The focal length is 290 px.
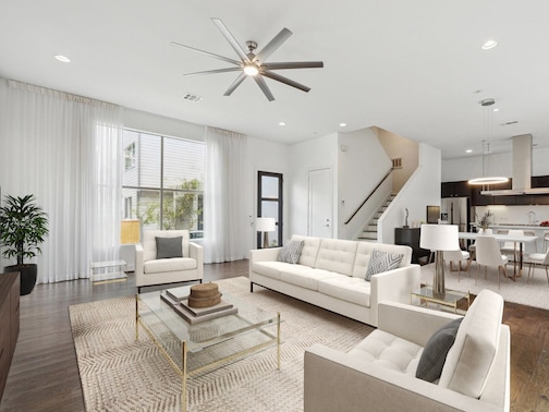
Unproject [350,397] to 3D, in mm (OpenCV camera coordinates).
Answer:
(309, 773, 1143)

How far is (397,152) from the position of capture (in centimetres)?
948

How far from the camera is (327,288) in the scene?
3223 millimetres

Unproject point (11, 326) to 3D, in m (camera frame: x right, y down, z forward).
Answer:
(-2.02, 0.94, 2.49)

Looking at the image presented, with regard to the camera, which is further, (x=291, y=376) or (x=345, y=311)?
(x=345, y=311)

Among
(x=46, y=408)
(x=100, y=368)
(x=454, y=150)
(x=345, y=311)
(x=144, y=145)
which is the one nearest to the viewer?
(x=46, y=408)

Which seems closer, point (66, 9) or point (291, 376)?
point (291, 376)

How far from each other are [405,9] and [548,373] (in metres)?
3.32

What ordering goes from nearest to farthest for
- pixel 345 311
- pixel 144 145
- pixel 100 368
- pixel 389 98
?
pixel 100 368
pixel 345 311
pixel 389 98
pixel 144 145

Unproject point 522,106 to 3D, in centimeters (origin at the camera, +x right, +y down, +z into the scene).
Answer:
(430, -173, 472)

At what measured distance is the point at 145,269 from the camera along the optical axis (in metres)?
4.48

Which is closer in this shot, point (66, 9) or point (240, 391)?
point (240, 391)

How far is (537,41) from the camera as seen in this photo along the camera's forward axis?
9.71ft

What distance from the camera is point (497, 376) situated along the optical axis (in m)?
1.04

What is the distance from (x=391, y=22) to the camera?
2.87 metres

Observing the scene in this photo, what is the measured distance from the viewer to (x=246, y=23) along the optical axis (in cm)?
309

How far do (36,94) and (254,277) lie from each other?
454 centimetres

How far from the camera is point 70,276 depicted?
5.31 m

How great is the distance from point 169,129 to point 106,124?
120cm

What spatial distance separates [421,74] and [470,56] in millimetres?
639

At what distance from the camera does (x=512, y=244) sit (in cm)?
674

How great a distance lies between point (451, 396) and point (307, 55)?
365 centimetres

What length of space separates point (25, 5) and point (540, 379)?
5.50 meters
